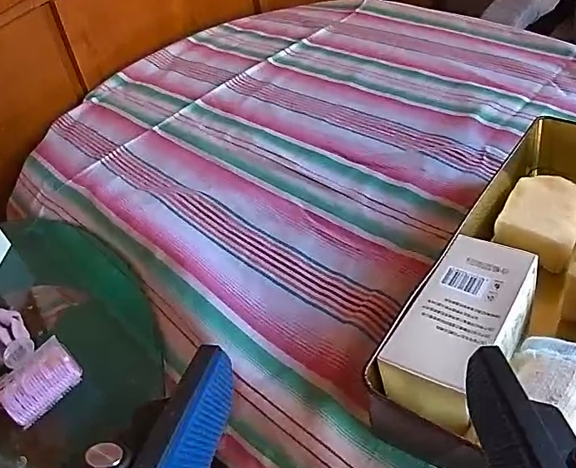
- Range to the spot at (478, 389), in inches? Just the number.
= 4.1
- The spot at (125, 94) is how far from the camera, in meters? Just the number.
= 0.654
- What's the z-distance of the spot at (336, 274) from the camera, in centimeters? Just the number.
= 35.4
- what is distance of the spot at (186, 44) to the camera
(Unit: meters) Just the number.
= 0.730
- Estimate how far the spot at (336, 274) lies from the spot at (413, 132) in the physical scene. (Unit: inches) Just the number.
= 7.1
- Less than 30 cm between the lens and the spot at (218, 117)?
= No.
